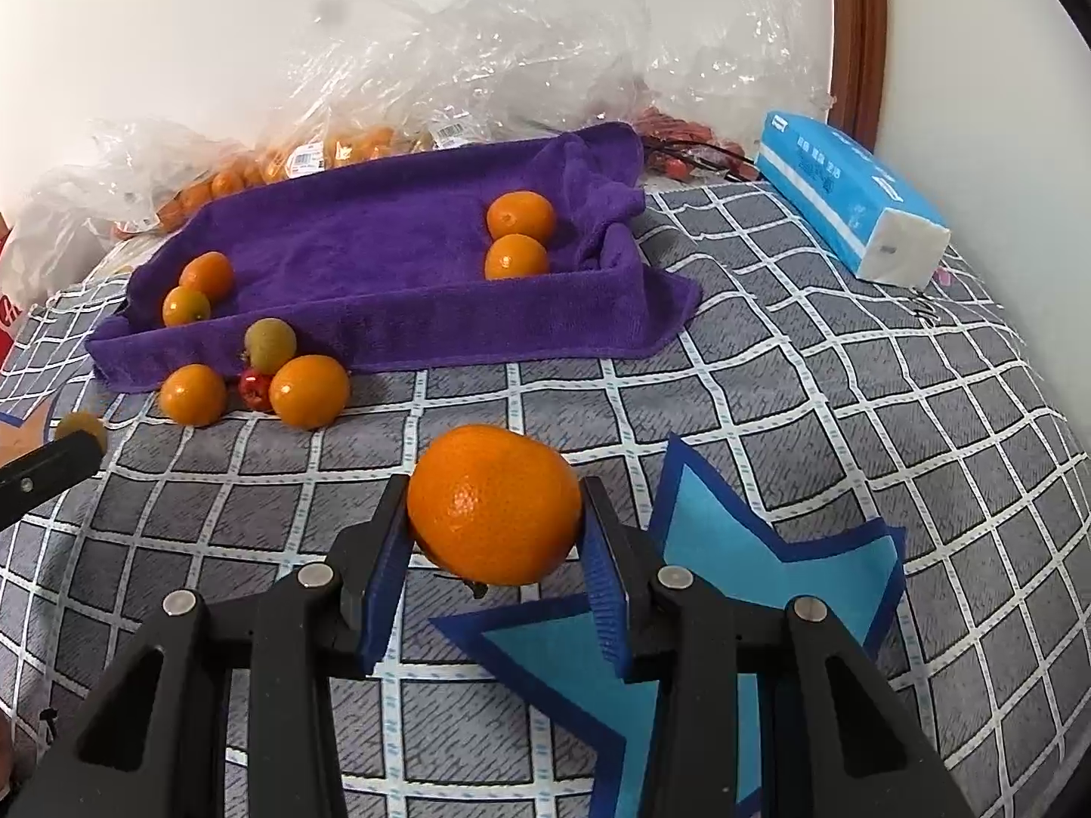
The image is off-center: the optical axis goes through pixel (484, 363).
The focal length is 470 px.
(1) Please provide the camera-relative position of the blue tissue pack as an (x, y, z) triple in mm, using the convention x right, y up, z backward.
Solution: (220, 94, -200)
